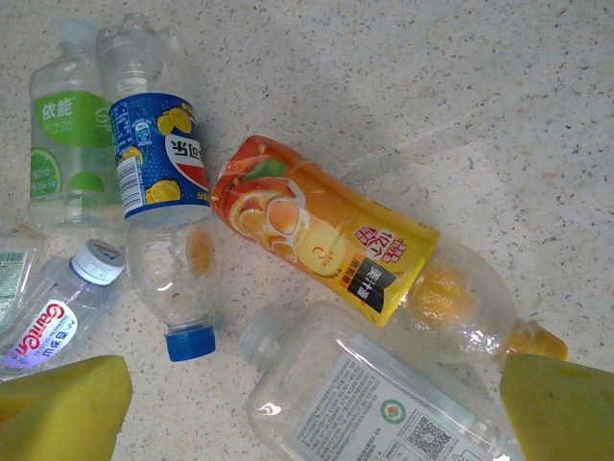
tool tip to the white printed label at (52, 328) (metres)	0.243
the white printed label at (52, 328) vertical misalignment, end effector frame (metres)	down 0.099
